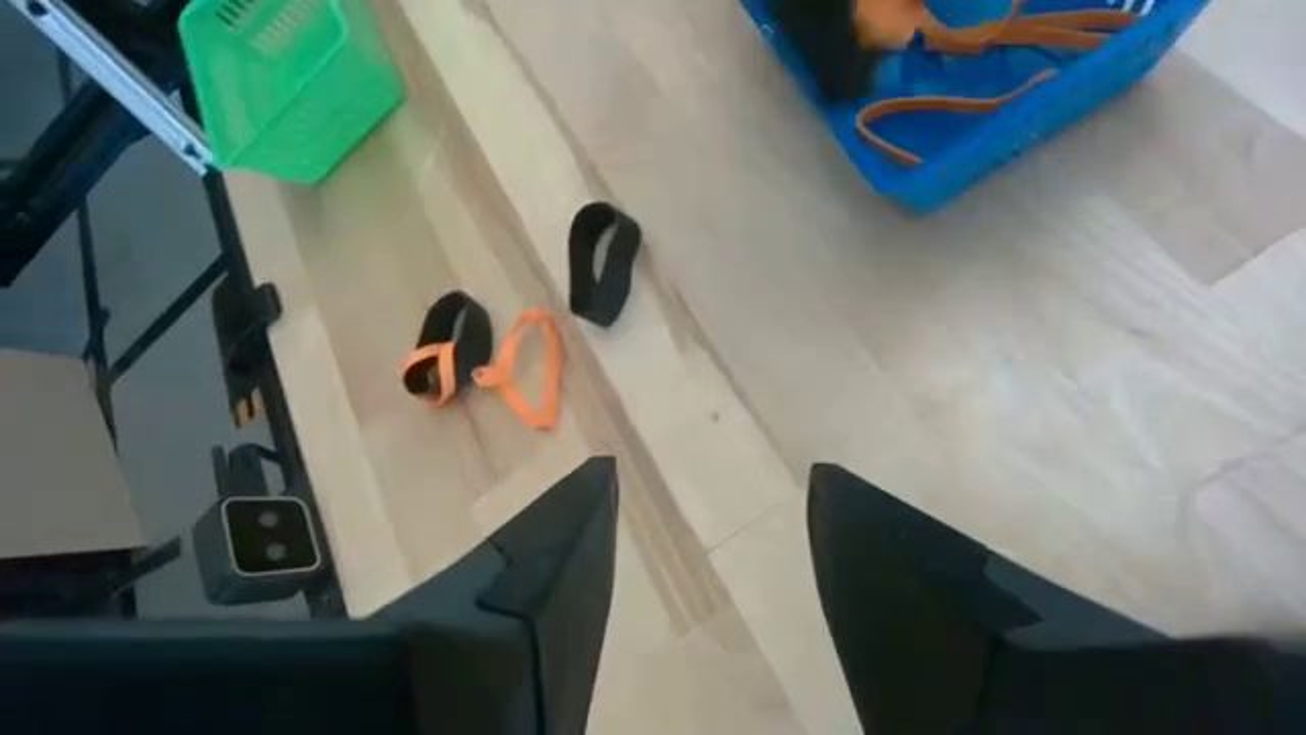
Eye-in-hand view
(1) When the black strip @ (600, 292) is moved over to the blue basket @ (1104, 72), does it end up farther from the camera or closer to it?
a) farther
b) closer
Solution: b)
(2) If a person carried the green basket @ (288, 58) to the black strip, would they be moving it farther from the camera or closer to the camera?
a) farther
b) closer
Solution: b)
(3) Would the black strip be too wide for fingers opened to 40 mm?
a) Yes
b) No
Solution: b)
(4) Someone wants to drag the blue basket @ (1104, 72) to the green basket @ (288, 58). Do they drag it right or left in the picture?
a) left
b) right
Solution: a)
(5) Starting from the black strip, which way in the image do you go to reach the blue basket @ (1104, 72): up or down?
a) up
b) down
Solution: a)
(6) Direction check: does moving the black strip to the blue basket @ (1104, 72) mean going left or right in the image?
a) right
b) left
Solution: a)
